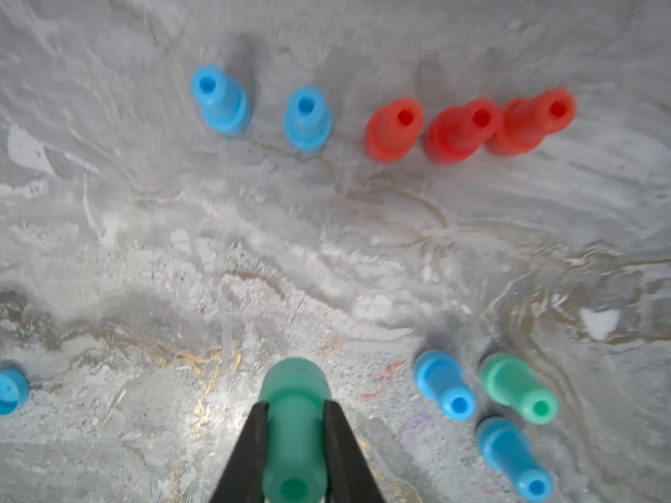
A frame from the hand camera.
[request] Would the green stamp be right of centre in a horizontally flipped copy of this image?
[reply] no
[request] A crop window starts centred on the image; to move it farther from the green stamp, should it slide right or left?
[reply] left
